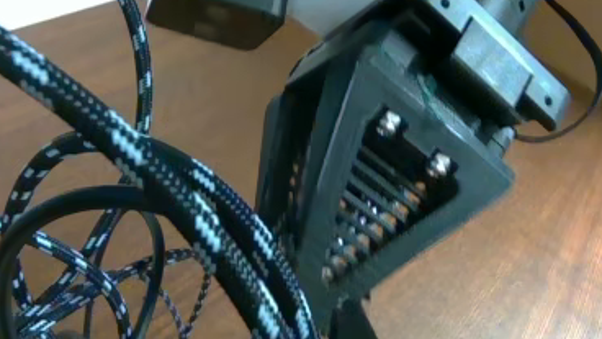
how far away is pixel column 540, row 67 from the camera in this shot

15.8 cm

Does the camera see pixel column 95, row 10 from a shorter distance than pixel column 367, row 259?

No

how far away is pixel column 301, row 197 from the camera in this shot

15.7 cm

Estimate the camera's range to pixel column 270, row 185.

19.2 cm

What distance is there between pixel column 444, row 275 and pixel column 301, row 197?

42.1 cm

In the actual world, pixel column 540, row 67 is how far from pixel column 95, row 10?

66.8 cm

